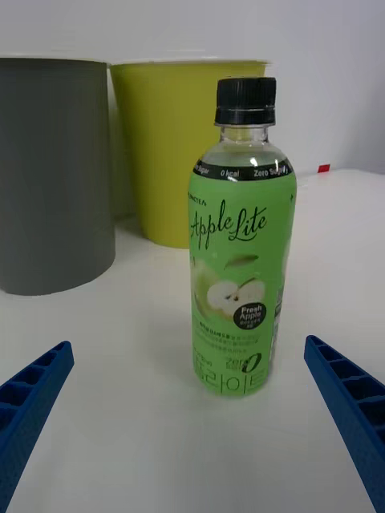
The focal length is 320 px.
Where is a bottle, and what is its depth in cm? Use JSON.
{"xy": [241, 240], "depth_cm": 16.7}
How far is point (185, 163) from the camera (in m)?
0.376
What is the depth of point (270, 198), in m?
0.158
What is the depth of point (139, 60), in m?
0.476
